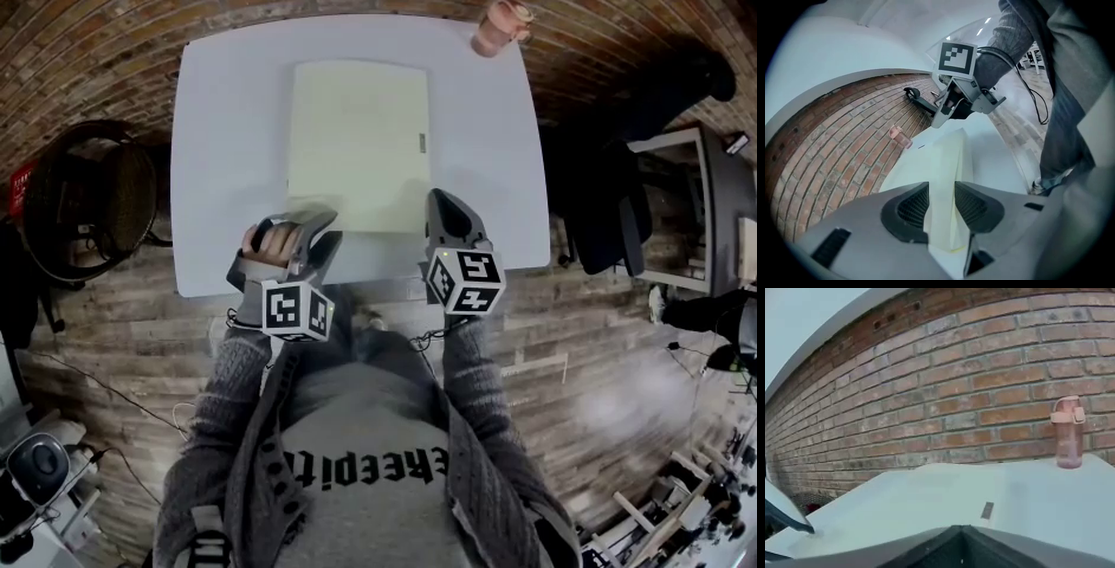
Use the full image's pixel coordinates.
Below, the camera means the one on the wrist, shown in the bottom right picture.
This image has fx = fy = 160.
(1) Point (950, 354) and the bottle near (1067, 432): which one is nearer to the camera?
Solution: The nearer one is the bottle near (1067, 432).
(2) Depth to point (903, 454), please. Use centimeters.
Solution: It's about 65.9 cm away.
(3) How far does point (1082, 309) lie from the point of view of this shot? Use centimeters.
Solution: Around 34.5 cm.
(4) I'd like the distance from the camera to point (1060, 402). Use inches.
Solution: Roughly 13.6 in from the viewpoint.
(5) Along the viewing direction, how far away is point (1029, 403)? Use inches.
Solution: 18.0 in, roughly.
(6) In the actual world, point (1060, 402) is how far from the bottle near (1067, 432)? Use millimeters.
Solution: That's roughly 80 mm.
